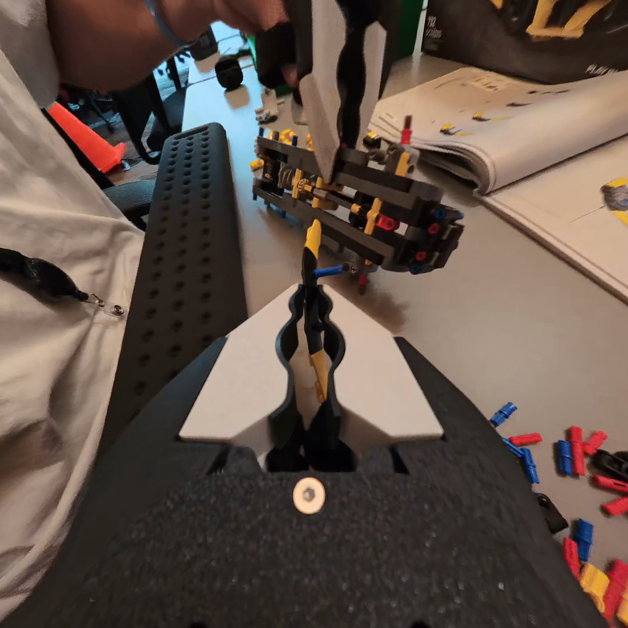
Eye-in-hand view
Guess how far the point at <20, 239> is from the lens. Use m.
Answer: 0.205 metres
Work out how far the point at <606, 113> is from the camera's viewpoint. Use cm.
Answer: 23.7 centimetres
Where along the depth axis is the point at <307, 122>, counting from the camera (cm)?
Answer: 18.5 centimetres
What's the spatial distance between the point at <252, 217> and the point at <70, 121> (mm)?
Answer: 2675 millimetres
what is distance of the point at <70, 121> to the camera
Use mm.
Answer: 1914 millimetres
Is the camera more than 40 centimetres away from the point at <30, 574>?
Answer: nope
